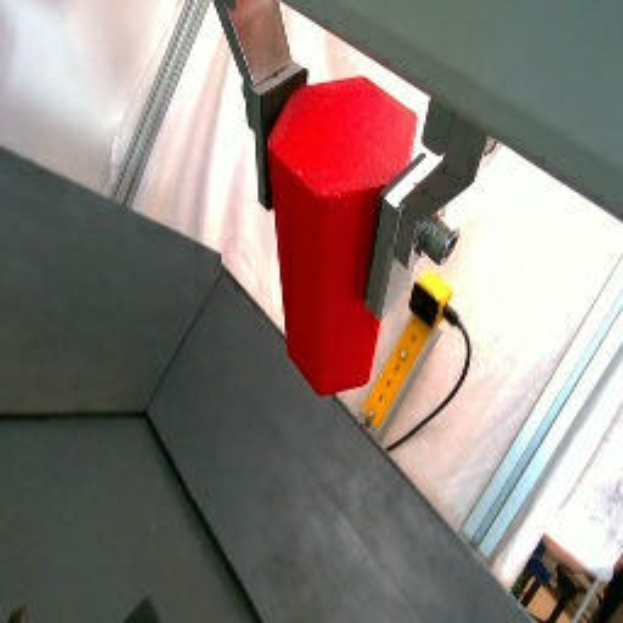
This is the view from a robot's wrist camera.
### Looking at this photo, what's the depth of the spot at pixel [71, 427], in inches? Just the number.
16.5

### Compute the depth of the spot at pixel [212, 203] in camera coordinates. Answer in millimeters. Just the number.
821

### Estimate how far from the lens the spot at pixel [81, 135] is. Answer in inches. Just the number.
36.0

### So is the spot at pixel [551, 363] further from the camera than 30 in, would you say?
no

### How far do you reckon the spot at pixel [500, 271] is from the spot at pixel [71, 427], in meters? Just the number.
0.557

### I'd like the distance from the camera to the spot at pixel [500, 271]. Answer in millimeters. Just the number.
526

